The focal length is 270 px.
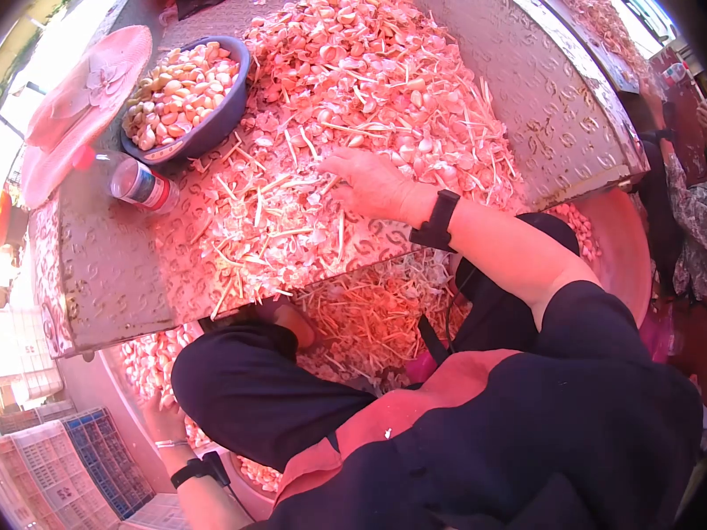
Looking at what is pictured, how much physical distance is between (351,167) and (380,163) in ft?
0.121

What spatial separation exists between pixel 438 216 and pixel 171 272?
0.429 metres

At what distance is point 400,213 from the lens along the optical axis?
29.7 centimetres

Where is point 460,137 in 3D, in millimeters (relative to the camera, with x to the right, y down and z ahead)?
(169, -201, 370)

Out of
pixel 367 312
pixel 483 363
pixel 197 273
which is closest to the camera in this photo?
pixel 483 363

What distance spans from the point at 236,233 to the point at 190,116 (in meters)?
0.204

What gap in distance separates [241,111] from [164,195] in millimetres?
203

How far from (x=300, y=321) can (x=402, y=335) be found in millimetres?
262

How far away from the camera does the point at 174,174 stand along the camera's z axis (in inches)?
16.77

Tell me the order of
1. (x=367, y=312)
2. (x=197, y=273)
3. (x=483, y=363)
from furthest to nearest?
(x=367, y=312), (x=197, y=273), (x=483, y=363)

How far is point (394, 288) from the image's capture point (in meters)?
0.650

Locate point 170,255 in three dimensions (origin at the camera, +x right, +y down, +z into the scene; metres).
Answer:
(-0.319, -0.020, 0.399)

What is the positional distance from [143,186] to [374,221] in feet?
1.170

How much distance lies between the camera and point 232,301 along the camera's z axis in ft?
1.282

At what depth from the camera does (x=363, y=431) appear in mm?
275

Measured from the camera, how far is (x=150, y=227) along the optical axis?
1.307 feet

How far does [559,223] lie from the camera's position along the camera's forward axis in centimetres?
29.0

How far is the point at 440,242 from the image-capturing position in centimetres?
30.5

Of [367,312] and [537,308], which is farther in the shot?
[367,312]

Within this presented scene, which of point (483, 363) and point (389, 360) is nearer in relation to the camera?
point (483, 363)

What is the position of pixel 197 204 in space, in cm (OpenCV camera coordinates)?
(-26.7, -10.8, 40.8)

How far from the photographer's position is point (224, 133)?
1.304 ft
